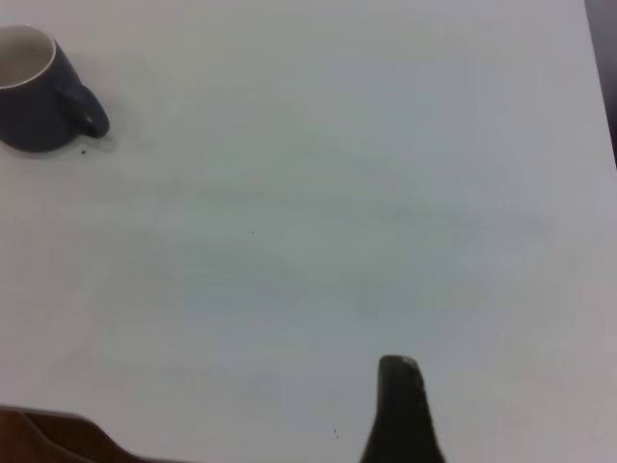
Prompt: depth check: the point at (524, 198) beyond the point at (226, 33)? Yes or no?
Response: no

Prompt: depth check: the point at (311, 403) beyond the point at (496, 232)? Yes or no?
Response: no

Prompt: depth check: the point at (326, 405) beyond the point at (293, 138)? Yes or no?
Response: no

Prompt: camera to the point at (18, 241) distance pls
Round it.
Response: 21 inches

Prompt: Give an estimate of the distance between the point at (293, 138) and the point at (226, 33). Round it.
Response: 6 inches

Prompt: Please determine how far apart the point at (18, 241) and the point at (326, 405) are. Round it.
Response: 12 inches

